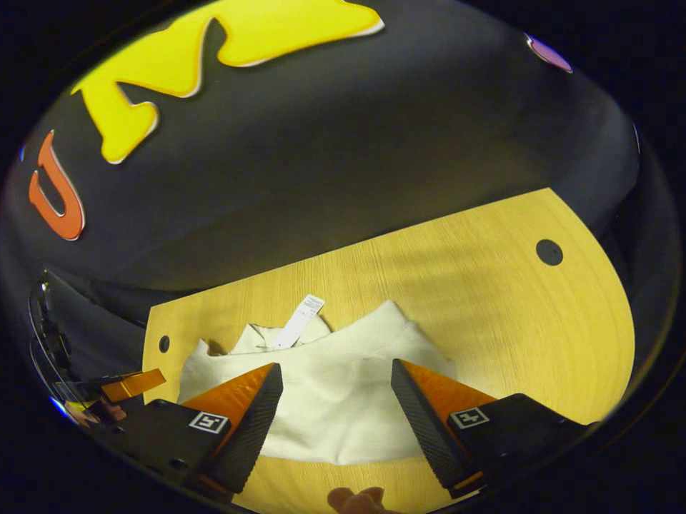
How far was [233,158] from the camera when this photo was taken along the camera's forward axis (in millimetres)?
251

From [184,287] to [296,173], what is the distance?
0.463 metres

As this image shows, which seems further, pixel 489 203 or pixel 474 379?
pixel 489 203

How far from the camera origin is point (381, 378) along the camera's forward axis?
10.57 inches

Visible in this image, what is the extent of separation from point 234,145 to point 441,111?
0.889 ft

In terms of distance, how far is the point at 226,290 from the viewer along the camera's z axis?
48.4 centimetres

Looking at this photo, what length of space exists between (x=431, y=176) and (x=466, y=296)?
0.220m

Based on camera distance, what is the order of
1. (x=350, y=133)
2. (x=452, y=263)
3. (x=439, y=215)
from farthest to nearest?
(x=439, y=215) > (x=452, y=263) > (x=350, y=133)

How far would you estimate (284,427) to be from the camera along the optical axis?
246 millimetres

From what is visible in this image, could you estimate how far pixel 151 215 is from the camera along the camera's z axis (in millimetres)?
286

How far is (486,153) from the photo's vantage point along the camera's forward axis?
0.283 meters

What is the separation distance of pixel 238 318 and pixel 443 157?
1.639 ft

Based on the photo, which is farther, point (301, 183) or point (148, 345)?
point (148, 345)

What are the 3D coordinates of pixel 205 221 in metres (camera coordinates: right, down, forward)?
(-0.236, -0.071, 0.340)

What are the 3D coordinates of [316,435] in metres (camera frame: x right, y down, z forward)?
(-0.034, 0.287, 0.230)

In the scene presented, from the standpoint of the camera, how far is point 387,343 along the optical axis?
300 mm

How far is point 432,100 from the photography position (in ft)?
0.676

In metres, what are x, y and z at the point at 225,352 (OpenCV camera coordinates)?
(-0.232, 0.214, 0.375)

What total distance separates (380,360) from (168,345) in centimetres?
54.5

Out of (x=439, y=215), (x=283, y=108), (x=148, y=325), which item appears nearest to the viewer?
(x=283, y=108)

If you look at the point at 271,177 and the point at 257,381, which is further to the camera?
the point at 271,177

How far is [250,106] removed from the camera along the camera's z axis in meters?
0.192

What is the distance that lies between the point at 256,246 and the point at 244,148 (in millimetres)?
230
